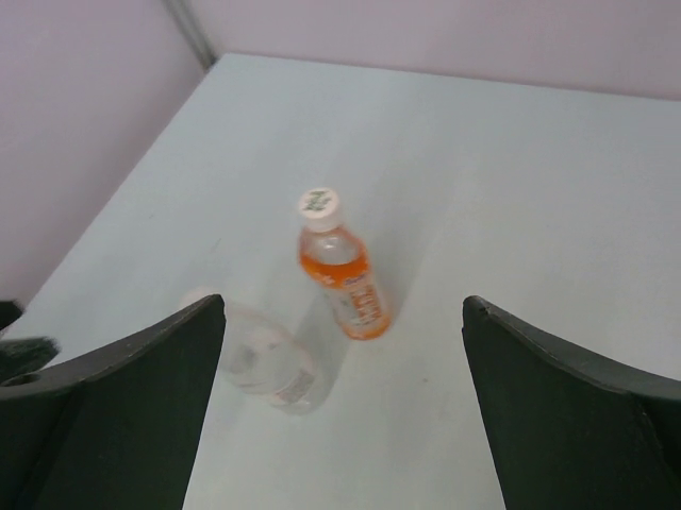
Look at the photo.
Any idea how wide the cap located at [320, 204] is? Maybe 2.7 centimetres.
Kindly provide the distance between the orange plastic juice bottle located at [334, 257] and the cap located at [320, 204]. They're about 4.6 centimetres apart.
